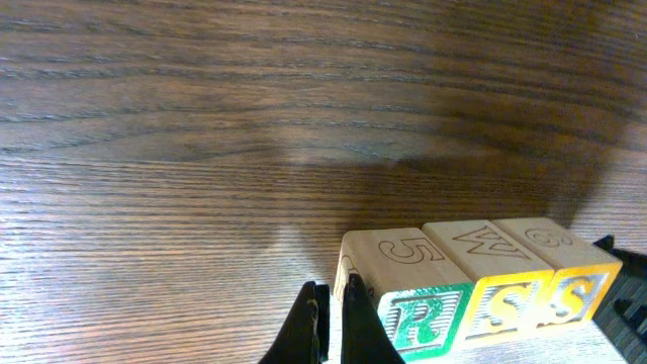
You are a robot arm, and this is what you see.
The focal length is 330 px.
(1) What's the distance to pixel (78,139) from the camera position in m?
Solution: 0.080 m
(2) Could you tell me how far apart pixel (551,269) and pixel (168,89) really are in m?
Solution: 0.122 m
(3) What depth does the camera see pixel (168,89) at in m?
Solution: 0.081 m
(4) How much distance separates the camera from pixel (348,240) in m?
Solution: 0.110 m
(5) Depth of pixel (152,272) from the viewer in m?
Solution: 0.099 m
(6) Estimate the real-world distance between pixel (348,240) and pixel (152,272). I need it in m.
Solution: 0.062 m
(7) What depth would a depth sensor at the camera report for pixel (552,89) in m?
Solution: 0.112 m
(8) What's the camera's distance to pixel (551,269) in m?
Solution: 0.101 m
